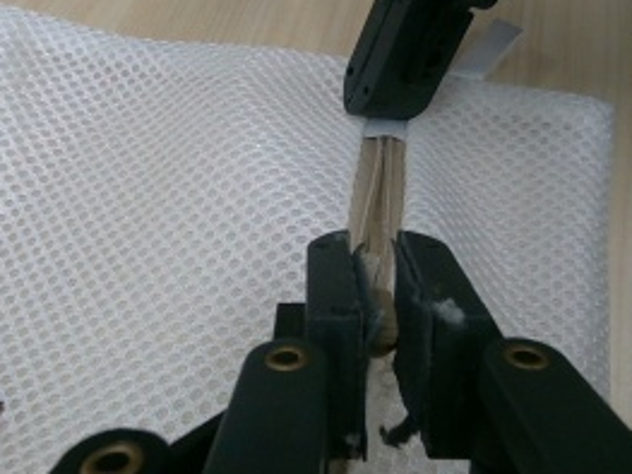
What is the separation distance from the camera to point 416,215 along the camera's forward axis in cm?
14.9

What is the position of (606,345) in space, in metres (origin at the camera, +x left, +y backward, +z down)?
(-0.079, -0.138, 0.029)

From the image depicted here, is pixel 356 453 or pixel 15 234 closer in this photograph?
pixel 356 453

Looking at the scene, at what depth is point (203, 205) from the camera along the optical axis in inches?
6.19

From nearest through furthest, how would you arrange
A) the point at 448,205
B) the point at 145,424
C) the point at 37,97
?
the point at 145,424
the point at 448,205
the point at 37,97

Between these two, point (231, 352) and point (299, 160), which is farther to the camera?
point (299, 160)

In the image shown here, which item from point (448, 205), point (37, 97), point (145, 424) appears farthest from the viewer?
point (37, 97)

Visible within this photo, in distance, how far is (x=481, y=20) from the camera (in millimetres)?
195

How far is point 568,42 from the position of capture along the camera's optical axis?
0.193 meters

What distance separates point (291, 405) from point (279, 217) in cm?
9.5

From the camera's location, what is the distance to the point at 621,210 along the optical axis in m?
0.161

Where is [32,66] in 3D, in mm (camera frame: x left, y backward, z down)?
(97, -181, -59)

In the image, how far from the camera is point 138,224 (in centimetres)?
15.6

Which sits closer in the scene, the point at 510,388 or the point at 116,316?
the point at 510,388

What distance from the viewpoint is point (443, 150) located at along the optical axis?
0.526 ft

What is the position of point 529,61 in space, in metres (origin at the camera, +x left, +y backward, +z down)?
(-0.078, -0.188, -0.064)

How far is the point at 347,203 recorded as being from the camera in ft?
0.504

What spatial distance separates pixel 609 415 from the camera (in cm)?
5.7

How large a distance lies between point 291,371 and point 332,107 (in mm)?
118

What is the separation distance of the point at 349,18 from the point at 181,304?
0.422ft

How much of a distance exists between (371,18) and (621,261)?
10.3cm

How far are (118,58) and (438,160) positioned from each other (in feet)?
0.381
